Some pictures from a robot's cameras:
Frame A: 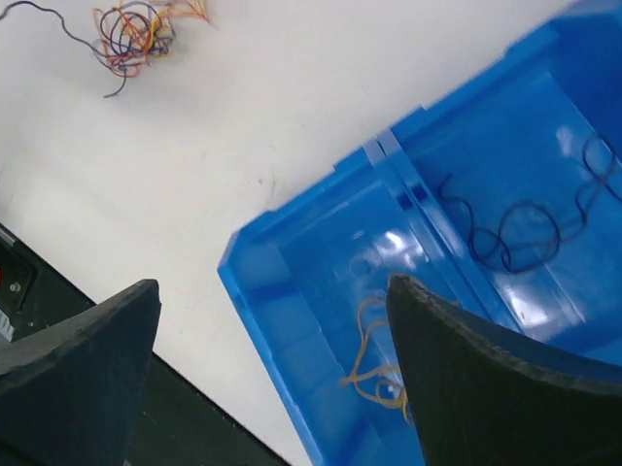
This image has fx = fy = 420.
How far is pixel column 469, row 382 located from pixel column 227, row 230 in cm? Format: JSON {"result_cm": 38.1}
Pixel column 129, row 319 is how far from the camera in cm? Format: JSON {"result_cm": 11.3}
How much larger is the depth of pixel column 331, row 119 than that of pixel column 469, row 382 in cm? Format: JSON {"result_cm": 32.6}
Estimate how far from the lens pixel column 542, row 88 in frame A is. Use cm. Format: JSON {"result_cm": 35.6}
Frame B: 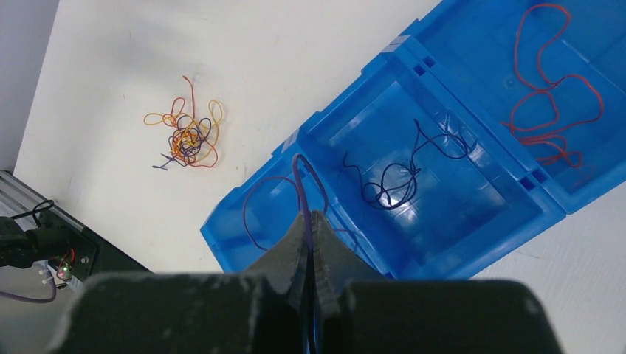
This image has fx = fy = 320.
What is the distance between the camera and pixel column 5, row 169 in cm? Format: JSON {"result_cm": 78.9}
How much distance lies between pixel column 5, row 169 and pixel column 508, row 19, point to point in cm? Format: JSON {"result_cm": 109.2}
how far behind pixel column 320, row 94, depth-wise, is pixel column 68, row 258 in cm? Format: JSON {"result_cm": 18.9}
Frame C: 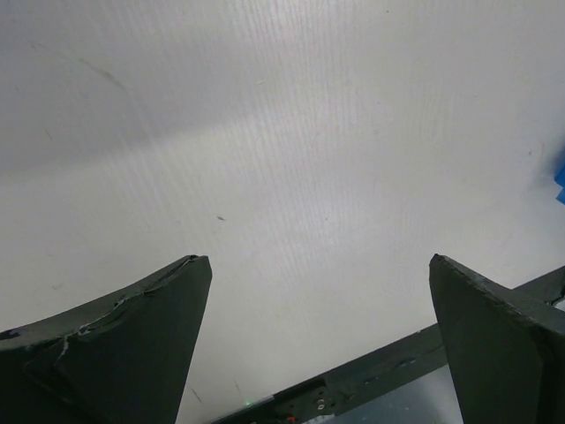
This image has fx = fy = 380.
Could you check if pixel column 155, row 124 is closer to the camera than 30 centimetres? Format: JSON {"result": true}
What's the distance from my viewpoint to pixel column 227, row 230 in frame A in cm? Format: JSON {"result_cm": 44.9}
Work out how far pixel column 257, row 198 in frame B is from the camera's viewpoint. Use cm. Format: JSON {"result_cm": 47.0}
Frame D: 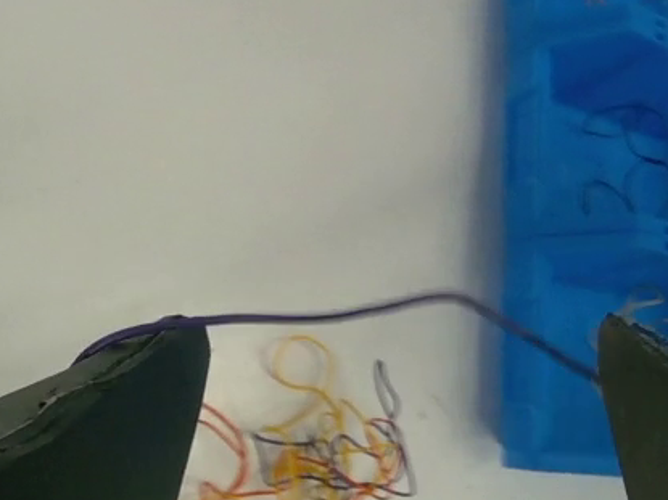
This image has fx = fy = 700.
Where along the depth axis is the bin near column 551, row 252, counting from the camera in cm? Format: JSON {"result_cm": 45.0}
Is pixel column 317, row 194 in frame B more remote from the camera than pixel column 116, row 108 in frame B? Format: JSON {"result": false}
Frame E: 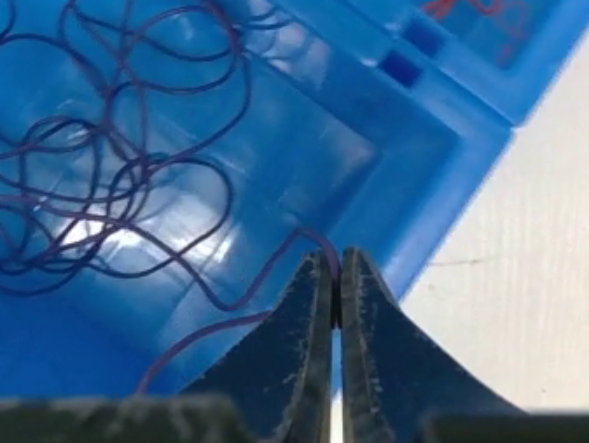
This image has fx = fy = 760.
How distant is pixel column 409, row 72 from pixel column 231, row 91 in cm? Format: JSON {"result_cm": 11.7}
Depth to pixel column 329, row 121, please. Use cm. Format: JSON {"result_cm": 30.9}
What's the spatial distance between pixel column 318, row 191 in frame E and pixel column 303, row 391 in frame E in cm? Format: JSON {"result_cm": 23.2}
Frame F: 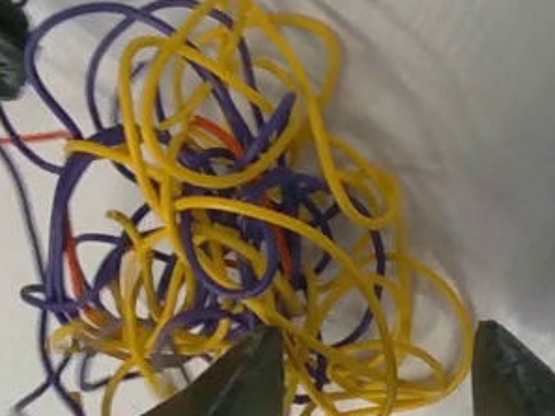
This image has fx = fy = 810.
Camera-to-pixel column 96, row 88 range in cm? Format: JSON {"result_cm": 21.3}
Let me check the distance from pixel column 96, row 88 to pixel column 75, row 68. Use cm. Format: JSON {"result_cm": 0.8}
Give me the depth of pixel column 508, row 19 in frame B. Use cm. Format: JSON {"result_cm": 36.5}
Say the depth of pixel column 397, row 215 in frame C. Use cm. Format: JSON {"result_cm": 34.1}
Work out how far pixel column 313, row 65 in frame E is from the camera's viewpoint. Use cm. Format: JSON {"result_cm": 25.7}
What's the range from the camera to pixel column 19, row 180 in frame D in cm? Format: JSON {"result_cm": 37.1}
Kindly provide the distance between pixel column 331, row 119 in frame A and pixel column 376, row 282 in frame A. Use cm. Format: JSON {"result_cm": 16.3}
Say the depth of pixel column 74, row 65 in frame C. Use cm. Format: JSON {"result_cm": 20.7}
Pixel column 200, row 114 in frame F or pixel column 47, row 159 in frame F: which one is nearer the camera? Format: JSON {"result": "pixel column 200, row 114 in frame F"}
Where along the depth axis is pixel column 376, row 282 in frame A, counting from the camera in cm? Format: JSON {"result_cm": 39.4}
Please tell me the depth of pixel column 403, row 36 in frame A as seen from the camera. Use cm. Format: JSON {"result_cm": 39.7}
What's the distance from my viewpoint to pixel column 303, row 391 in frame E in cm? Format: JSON {"result_cm": 8.2}
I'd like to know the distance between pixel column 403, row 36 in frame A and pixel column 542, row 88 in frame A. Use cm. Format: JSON {"result_cm": 12.8}
